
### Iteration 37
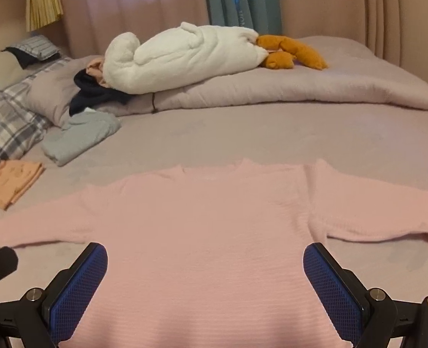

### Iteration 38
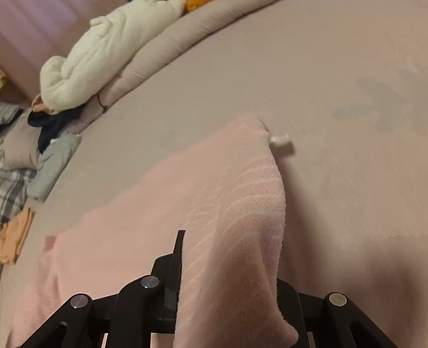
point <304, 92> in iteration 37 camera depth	616 millimetres
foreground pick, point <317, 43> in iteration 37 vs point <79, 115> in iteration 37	point <79, 115> in iteration 37
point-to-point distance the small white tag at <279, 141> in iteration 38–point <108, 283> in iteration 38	203 millimetres
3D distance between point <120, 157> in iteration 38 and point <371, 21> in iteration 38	452 millimetres
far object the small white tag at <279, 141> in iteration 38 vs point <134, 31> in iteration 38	point <134, 31> in iteration 38
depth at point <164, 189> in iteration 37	413 millimetres
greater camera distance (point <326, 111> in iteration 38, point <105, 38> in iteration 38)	point <105, 38> in iteration 38
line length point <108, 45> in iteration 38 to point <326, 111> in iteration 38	600 millimetres
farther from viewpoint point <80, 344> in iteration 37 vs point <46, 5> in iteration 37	point <46, 5> in iteration 37
